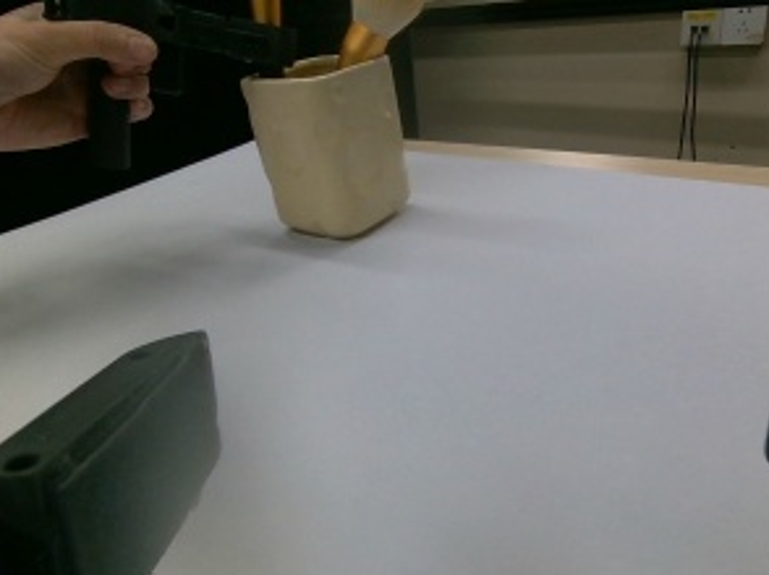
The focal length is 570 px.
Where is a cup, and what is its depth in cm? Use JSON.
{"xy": [325, 116], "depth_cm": 34.7}
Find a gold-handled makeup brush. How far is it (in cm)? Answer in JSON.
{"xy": [367, 27], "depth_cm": 36.3}
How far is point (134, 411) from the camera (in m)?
0.067
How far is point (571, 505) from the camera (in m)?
0.187
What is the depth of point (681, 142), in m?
1.414
